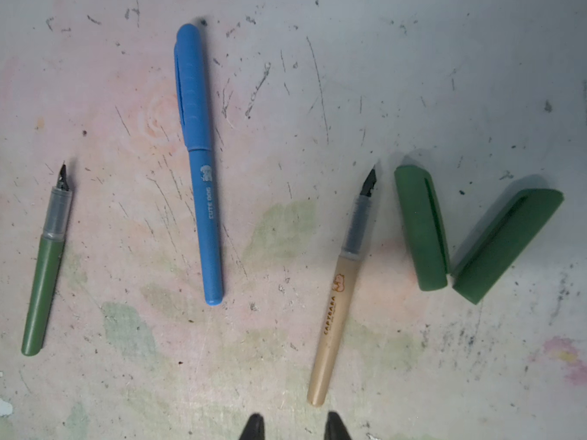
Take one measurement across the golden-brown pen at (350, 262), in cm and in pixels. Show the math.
Actual span ≈ 12.3 cm
Opposite edges: (310, 404), (376, 172)
Span in the image = sqrt((376 - 310)^2 + (404 - 172)^2) = 241 px
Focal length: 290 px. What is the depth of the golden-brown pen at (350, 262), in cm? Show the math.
Distance = focal length * actual span / span in the image = 290 * 12.3 / 241 = 14.8 cm
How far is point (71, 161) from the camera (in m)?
0.185
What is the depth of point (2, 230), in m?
0.201
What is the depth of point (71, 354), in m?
0.200
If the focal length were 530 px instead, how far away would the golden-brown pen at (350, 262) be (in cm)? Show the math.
Distance = focal length * actual span / span in the image = 530 * 12.3 / 241 = 27.0 cm
